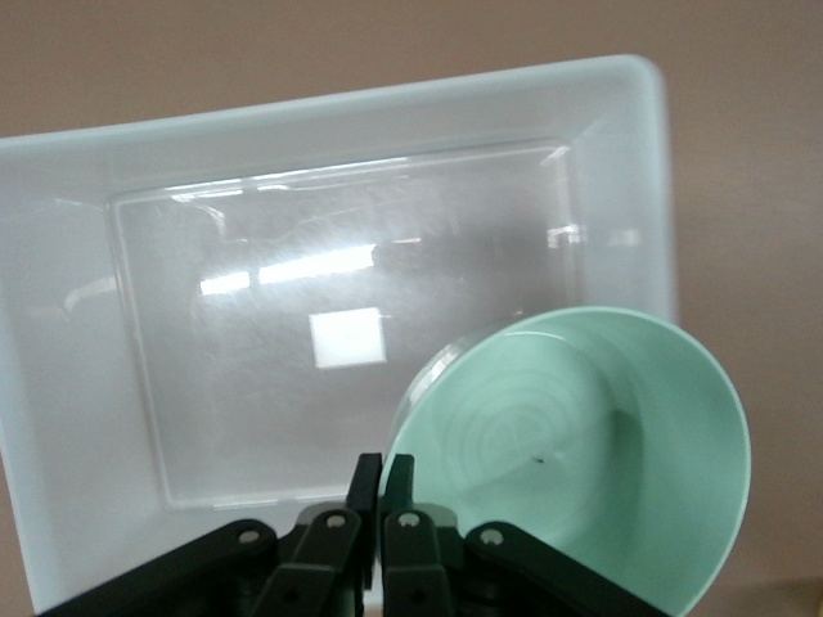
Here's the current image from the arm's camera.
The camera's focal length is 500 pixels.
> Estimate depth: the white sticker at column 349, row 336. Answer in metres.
0.327
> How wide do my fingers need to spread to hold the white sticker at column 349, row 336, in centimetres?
4.6
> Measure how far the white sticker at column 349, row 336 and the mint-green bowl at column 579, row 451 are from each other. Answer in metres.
0.176
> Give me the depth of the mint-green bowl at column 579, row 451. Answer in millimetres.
193
